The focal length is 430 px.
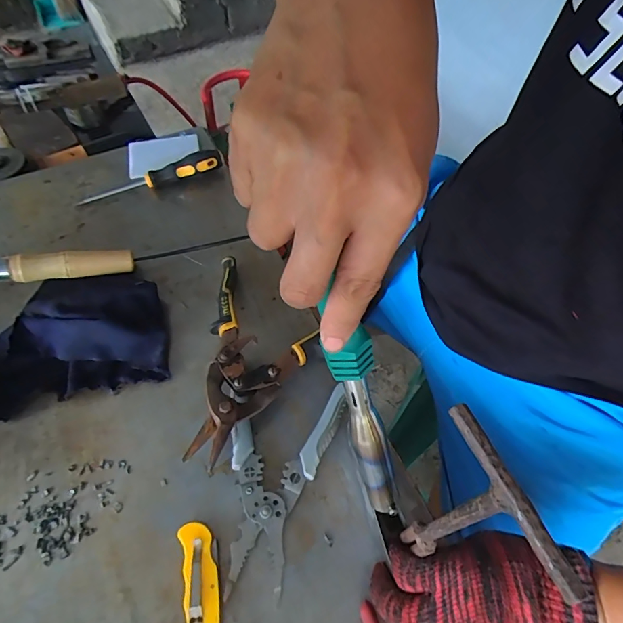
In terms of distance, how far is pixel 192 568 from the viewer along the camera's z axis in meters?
0.339

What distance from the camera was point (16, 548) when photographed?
360mm

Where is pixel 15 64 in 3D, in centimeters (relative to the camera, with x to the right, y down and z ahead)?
(-73.5, -61.4, 107.0)

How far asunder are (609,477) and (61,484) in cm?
48.2

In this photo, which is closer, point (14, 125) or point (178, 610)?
point (178, 610)

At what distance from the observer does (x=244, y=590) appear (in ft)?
1.118

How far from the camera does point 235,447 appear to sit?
390 millimetres

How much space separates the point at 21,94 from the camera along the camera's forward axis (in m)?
0.850

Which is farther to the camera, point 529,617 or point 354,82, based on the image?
point 529,617

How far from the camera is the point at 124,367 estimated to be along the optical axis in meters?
0.444

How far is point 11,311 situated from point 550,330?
0.558 metres

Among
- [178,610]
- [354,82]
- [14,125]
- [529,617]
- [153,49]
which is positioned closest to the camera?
[354,82]

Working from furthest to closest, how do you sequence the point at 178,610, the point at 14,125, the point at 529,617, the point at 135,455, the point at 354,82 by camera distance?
the point at 14,125, the point at 135,455, the point at 178,610, the point at 529,617, the point at 354,82

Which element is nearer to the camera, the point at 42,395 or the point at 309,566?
the point at 309,566

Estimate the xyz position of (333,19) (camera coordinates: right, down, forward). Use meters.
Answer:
(0.008, -0.108, 0.159)

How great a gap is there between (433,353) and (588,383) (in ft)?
0.500

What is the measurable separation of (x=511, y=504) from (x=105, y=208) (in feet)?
1.917

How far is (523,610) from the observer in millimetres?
280

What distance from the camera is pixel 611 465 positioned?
1.213ft

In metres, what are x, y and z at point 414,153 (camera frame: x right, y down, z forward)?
(0.039, -0.060, 0.164)

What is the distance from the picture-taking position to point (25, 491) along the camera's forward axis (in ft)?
1.260

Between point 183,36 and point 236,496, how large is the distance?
254.4 centimetres

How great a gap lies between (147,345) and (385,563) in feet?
0.999
